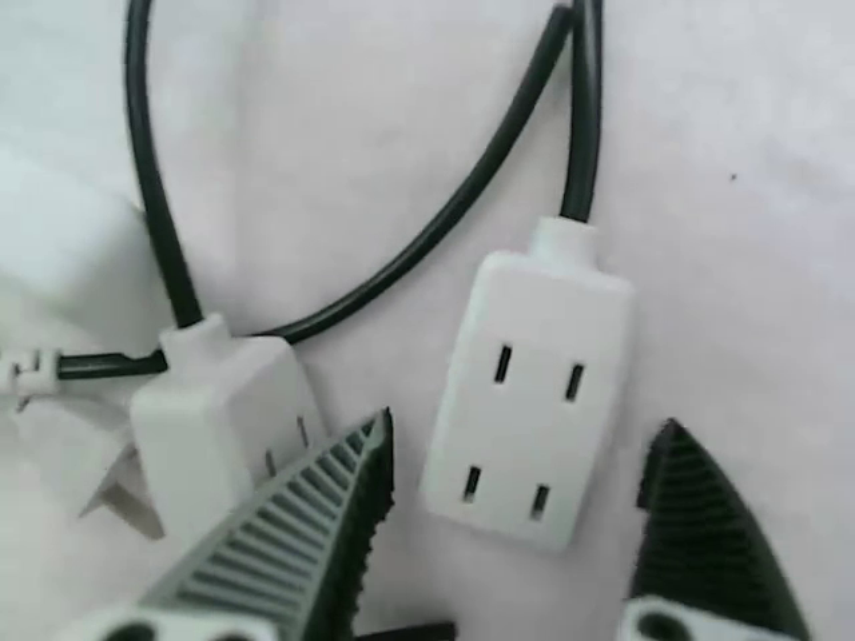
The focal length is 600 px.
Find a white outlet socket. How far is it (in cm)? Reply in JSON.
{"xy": [528, 407], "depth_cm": 9.9}
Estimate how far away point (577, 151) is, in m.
0.105
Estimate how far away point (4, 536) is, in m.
0.148
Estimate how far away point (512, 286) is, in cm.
9.5
